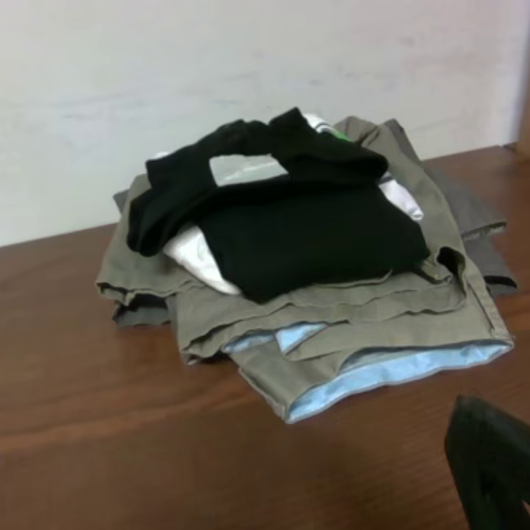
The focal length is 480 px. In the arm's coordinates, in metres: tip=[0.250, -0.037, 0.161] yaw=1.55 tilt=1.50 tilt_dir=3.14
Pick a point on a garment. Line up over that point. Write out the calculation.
Garment: pixel (281, 252)
Going straight down, the gripper lands: below the picture
Gap right in the picture ≈ 0.036 m
Gap up in the picture ≈ 0.232 m
Picture right, in the arm's axes = (cos(yaw), sin(yaw)) = (cos(1.55), sin(1.55)) = (0.021, 1.000)
Picture up, in the arm's axes = (-sin(yaw), cos(yaw)) = (-1.000, 0.021)
Move = gap right * picture right + gap up * picture up = 0.036 * (0.021, 1.000) + 0.232 * (-1.000, 0.021) = (-0.231, 0.041) m
Target = tip + move = (0.250, -0.037) + (-0.231, 0.041) = (0.019, 0.004) m
Distance to move = sqrt((-0.231)^2 + 0.041^2) = 0.235 m
Already lined up (within 0.02 m)? 0.235 >= 0.02, so no
